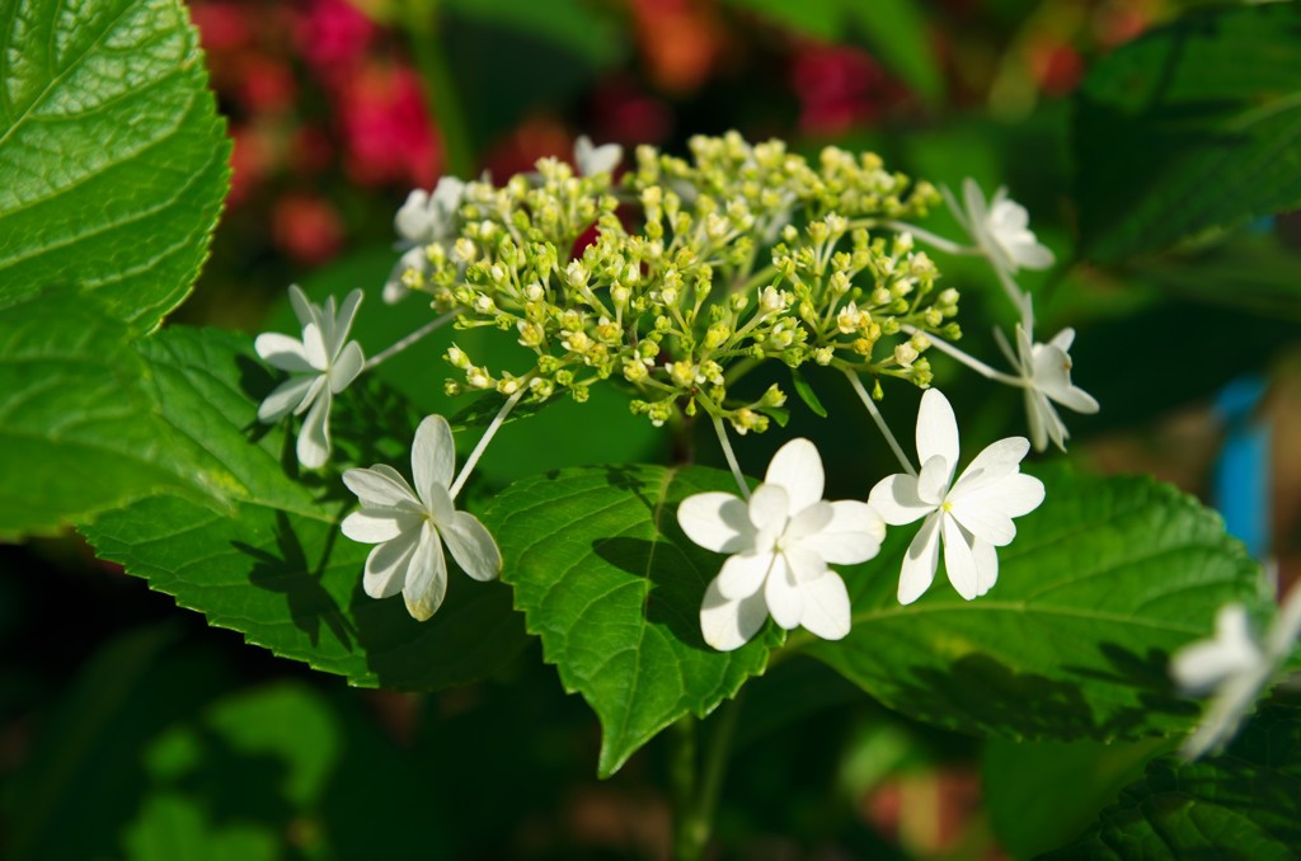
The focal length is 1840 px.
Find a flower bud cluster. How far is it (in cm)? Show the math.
Pixel: (693, 277)
Edge pixels: (408, 285), (934, 269)
Span in the image = √((934 − 408)² + (285 − 269)²) = 526 px
Actual span ≈ 9.3 cm
Depth = focal length × actual span ÷ span in the image = 1840 × 9.3 ÷ 526 = 32.5 cm
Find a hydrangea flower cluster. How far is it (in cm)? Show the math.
Pixel: (689, 347)
Edge pixels: (259, 340), (1092, 399)
Span in the image = √((1092 − 259)² + (399 − 340)²) = 835 px
Actual span ≈ 14.3 cm
Depth = focal length × actual span ÷ span in the image = 1840 × 14.3 ÷ 835 = 31.5 cm
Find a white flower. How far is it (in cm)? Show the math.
Pixel: (957, 503)
Edge pixels: (945, 399), (954, 587)
Span in the image = √((954 − 945)² + (587 − 399)²) = 188 px
Actual span ≈ 3.1 cm
Depth = focal length × actual span ÷ span in the image = 1840 × 3.1 ÷ 188 = 30.3 cm
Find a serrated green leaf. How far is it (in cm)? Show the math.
Pixel: (1052, 617)
Edge pixels: (837, 668), (1252, 563)
Span in the image = √((1252 − 837)² + (668 − 563)²) = 428 px
Actual span ≈ 7.8 cm
Depth = focal length × actual span ÷ span in the image = 1840 × 7.8 ÷ 428 = 33.5 cm
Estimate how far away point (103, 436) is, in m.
0.266
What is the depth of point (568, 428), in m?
0.426
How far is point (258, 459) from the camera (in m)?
0.332
